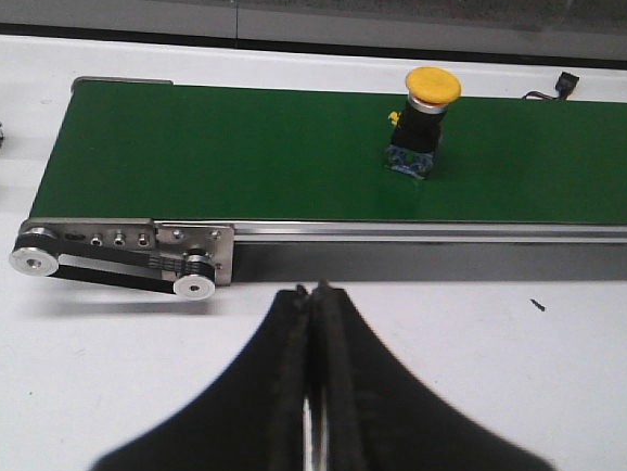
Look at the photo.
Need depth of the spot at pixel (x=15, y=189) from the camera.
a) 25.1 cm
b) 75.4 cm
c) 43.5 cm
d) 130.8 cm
c) 43.5 cm

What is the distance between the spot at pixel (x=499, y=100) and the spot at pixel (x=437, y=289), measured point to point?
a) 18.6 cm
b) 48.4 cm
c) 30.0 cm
a) 18.6 cm

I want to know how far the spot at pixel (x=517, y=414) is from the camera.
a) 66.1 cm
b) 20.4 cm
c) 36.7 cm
c) 36.7 cm

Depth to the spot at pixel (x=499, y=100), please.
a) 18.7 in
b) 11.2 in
a) 18.7 in

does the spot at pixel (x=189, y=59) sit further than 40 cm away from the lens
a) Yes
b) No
a) Yes

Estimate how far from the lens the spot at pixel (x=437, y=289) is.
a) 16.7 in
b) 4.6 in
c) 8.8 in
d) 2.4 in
a) 16.7 in

